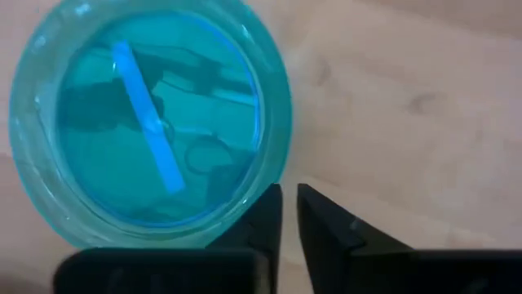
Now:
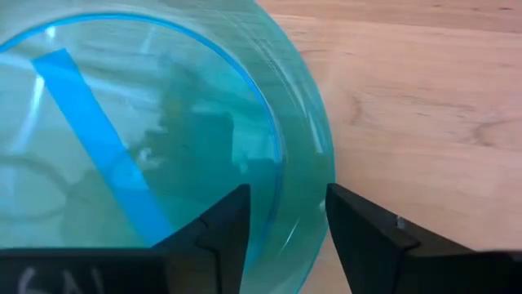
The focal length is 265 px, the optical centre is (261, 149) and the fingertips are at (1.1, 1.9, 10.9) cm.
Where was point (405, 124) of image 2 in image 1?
[359, 89]
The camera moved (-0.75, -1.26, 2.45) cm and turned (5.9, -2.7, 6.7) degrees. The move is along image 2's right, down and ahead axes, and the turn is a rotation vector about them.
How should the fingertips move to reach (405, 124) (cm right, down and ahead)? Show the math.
Match in image 1: (359, 89)
Lens distortion: small
With the camera's turn undone = (359, 89) rotated by (-5.9, 2.7, -6.7) degrees = (365, 105)
Disparity in x = 365 - 405 = -40 px
Pixels from centre = 365 - 261 = 104 px
Depth = (focal length * move right - pixels from centre * move ahead) / disparity = (265 * (-0.75) - 104 * 2.45) / (-40) = (-198.75 - 254.8) / (-40) = -453.55 / (-40) = 11.3 cm
Right of the camera = (x - centre x) * depth / focal length = (405 - 261) * 11.3 / 265 = 6.1 cm
Down from the camera = (y - centre y) * depth / focal length = (124 - 149) * 11.3 / 265 = -1.1 cm
Offset = (right, down, depth) - fingertips = (6.1, -1.1, 11.3) - (1.1, 1.9, 10.9) = (5.0, -3.0, 0.4) cm
Would closing now pinch that exact spot? no
